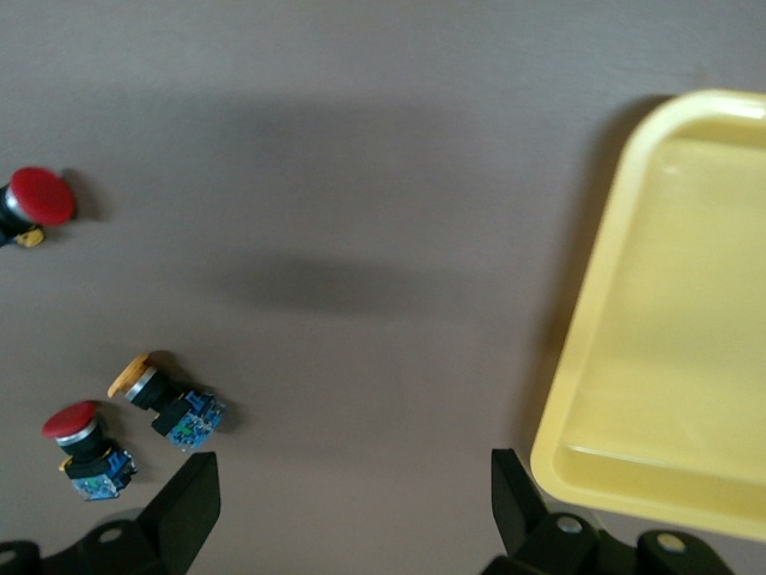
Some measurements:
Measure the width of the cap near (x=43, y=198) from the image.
0.033 metres
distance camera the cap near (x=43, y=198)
0.291 metres
